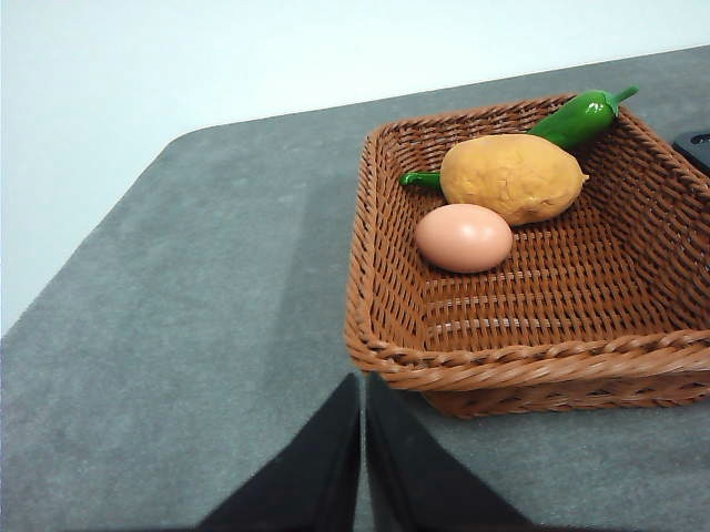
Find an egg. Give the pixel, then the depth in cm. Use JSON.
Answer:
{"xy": [465, 237], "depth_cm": 30.1}

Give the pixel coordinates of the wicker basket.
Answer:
[383, 334]

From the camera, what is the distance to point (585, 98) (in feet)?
1.197

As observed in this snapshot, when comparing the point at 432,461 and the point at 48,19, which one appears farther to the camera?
the point at 48,19

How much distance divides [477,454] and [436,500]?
17.3 centimetres

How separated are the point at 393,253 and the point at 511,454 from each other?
12.8cm

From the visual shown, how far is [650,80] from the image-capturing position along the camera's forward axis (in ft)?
1.954

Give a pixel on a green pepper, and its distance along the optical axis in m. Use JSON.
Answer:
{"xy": [577, 116], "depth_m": 0.362}

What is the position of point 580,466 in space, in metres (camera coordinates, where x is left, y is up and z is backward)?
(-0.094, -0.086, -0.219)

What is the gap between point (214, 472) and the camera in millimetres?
245

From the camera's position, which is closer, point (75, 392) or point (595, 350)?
point (595, 350)

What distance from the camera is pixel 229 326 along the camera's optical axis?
1.105 ft

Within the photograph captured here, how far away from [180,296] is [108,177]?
47.6cm

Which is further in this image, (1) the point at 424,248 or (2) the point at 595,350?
(1) the point at 424,248

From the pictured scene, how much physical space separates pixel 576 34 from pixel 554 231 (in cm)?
45.7

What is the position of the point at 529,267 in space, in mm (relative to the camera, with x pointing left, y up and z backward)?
(-105, -1, -320)

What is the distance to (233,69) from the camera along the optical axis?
677mm

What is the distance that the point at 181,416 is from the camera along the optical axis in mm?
278

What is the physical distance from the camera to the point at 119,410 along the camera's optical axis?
28.9cm

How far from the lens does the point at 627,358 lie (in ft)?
0.609
